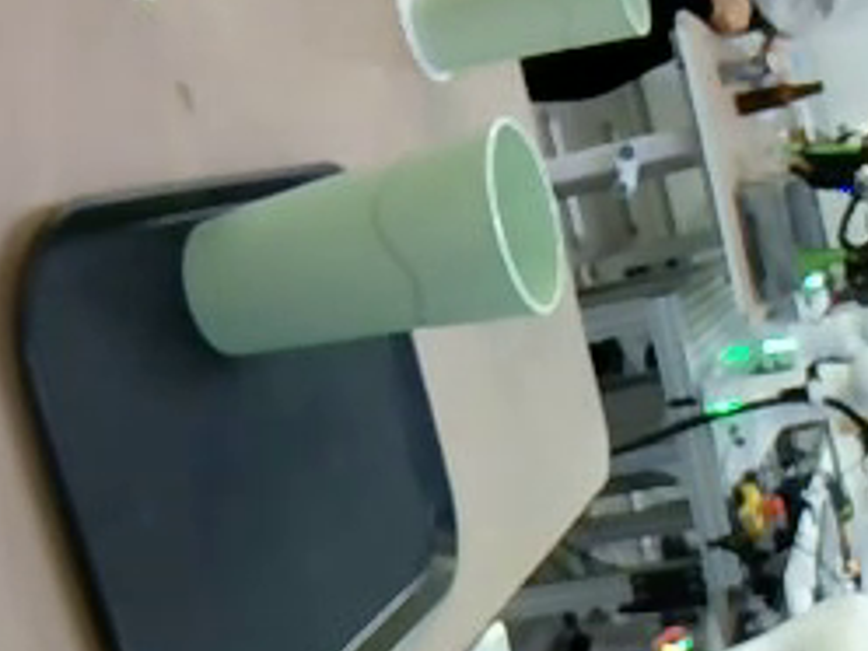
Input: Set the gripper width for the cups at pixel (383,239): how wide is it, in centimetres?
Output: 7 centimetres
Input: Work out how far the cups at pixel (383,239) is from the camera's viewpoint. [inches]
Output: 21 inches
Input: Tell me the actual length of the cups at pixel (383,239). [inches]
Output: 7 inches
